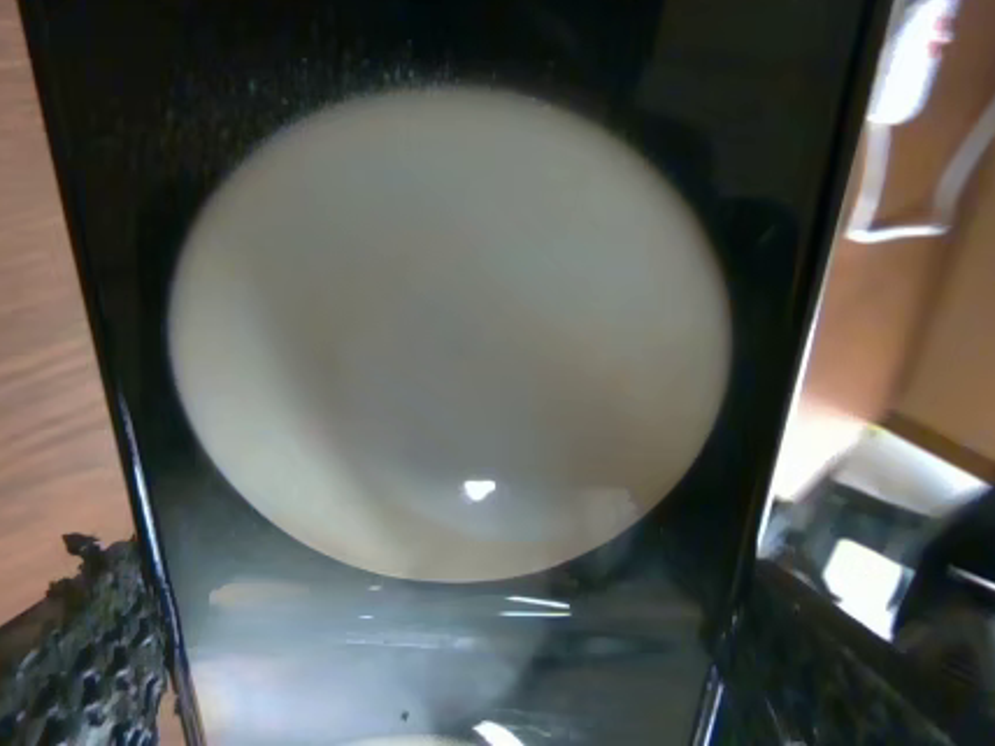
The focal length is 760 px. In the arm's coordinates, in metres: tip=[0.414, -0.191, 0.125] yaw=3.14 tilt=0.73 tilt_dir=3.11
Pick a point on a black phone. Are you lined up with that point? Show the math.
Black phone: pixel (589, 49)
Where the gripper would land if it went straight down: (452, 596)
Error right in the picture ≈ 0.008 m
Error up in the picture ≈ 0.065 m
Picture right, in the arm's axes = (cos(yaw), sin(yaw)) = (cos(3.14), sin(3.14)) = (-1.000, 0.002)
Picture up, in the arm's axes = (-sin(yaw), cos(yaw)) = (-0.002, -1.000)
Move = error right * picture right + error up * picture up = 0.008 * (-1.000, 0.002) + 0.065 * (-0.002, -1.000) = (-0.008, -0.065) m
Goal = tip + move = (0.414, -0.191) + (-0.008, -0.065) = (0.406, -0.256) m
Distance to move = sqrt((-0.008)^2 + (-0.065)^2) = 0.065 m
Lined up (within 0.02 m)? 0.065 >= 0.02, so no
